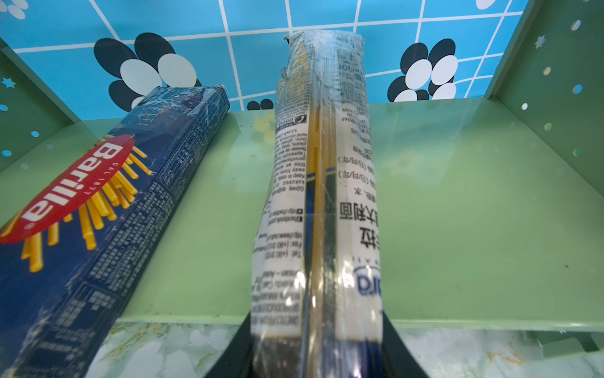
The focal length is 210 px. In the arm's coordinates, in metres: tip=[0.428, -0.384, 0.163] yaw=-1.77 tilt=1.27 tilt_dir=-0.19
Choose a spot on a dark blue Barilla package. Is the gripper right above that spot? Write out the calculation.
Dark blue Barilla package: pixel (78, 243)
Where the gripper would land: (313, 311)
Gap right in the picture ≈ -0.112 m
Gap up in the picture ≈ 0.020 m
Picture right, in the arm's axes = (cos(yaw), sin(yaw)) = (cos(-1.77), sin(-1.77)) = (-0.198, -0.980)
Picture up, in the arm's axes = (-sin(yaw), cos(yaw)) = (0.980, -0.198)
Move = gap right × picture right + gap up × picture up = -0.112 × (-0.198, -0.980) + 0.020 × (0.980, -0.198) = (0.042, 0.106) m
Goal = tip + move = (0.428, -0.384) + (0.042, 0.106) = (0.470, -0.278) m
Length of the move = √(0.042² + 0.106²) = 0.114 m
Lined up (within 0.02 m)? 0.114 ≥ 0.02, so no
